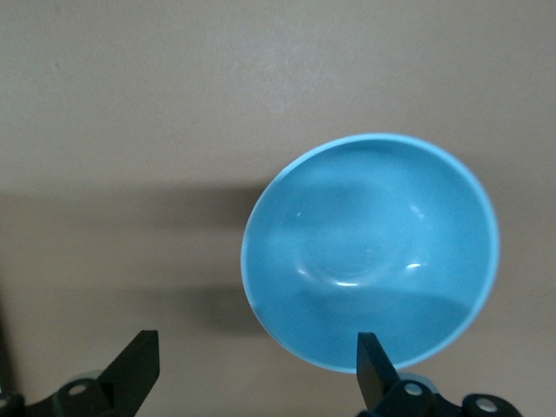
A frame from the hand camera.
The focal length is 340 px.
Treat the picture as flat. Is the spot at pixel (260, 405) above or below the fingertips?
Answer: below
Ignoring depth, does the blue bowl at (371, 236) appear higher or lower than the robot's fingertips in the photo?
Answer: higher
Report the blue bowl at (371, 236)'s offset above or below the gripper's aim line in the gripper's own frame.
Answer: 0.042 m up
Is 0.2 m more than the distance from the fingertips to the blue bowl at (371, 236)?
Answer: yes
